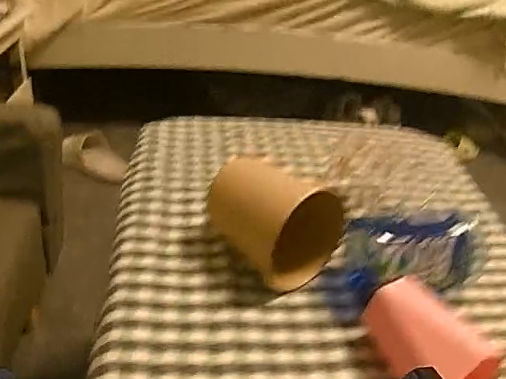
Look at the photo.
If the pink cup at (410,323) is dragged toward the brown paper cup at (285,210), which side of the pink cup at (410,323) trails, right or left?

right

Suppose the pink cup at (410,323) is pushed on its left side, camera view. Does it slide toward the brown paper cup at (285,210)?

no

